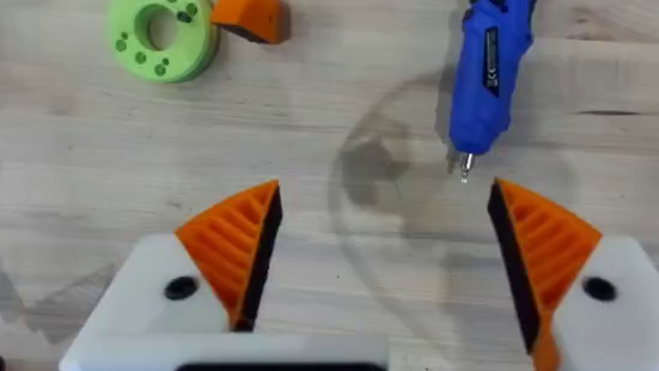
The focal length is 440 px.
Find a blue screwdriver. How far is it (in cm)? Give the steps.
Position in the image: (498, 40)
Endpoints: (458, 65), (516, 74)
Apparent size = √((516 - 458)² + (74 - 65)²) = 59 px
True size ≈ 4.4 cm
Depth = focal length · true size / apparent size = 440 · 4.4 / 59 = 32.8 cm
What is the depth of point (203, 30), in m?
0.359
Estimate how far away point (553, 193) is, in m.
0.379
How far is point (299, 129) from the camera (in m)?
0.386
